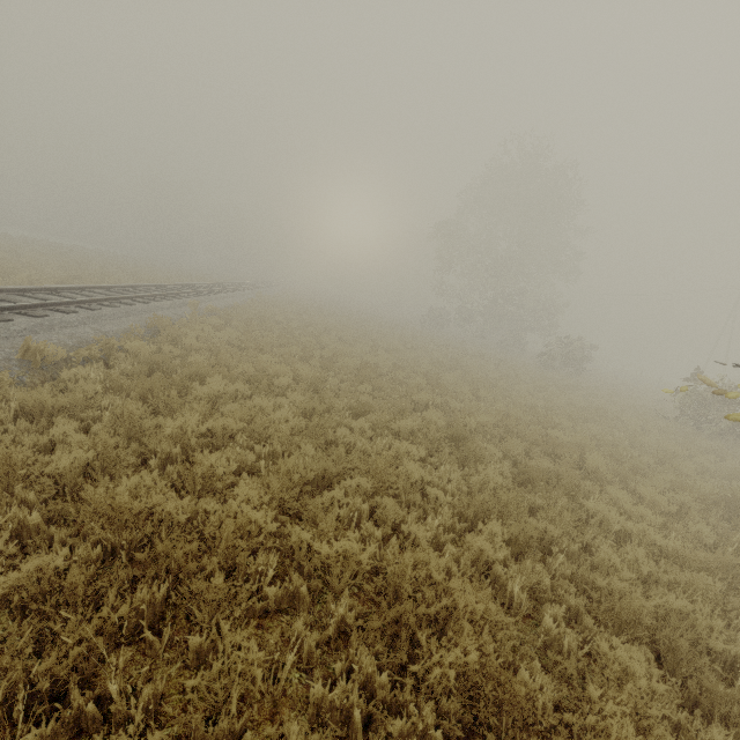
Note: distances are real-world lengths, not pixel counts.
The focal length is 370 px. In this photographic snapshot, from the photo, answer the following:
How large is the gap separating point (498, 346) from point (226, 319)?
26.9m

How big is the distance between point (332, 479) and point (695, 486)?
8847 millimetres

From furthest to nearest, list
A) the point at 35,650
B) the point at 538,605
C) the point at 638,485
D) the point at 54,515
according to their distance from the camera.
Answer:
the point at 638,485
the point at 538,605
the point at 54,515
the point at 35,650

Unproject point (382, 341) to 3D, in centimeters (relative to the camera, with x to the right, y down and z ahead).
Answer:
(68, -158, 2062)

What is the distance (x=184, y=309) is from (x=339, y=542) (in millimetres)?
15007

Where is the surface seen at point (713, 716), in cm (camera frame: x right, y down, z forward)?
(318, 320, 342)

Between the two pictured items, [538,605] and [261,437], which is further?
[261,437]

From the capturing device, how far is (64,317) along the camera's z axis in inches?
379

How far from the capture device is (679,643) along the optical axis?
3850 mm

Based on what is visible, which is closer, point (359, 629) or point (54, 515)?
point (359, 629)

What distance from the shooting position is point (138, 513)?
414cm

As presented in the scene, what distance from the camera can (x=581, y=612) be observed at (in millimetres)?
4332

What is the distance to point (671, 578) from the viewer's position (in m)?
4.83

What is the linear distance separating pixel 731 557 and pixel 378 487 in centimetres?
522

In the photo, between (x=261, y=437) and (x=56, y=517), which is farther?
(x=261, y=437)

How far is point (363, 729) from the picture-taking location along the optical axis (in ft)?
9.27

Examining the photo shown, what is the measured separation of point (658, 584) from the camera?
17.5 ft

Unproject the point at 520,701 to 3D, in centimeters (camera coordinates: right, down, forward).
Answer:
(110, 243, 271)

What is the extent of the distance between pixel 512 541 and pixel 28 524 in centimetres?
556

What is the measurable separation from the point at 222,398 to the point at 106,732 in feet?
19.9

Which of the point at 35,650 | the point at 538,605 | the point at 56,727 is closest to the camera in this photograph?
the point at 56,727

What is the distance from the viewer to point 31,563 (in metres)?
2.98

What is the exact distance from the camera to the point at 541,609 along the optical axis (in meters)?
4.45
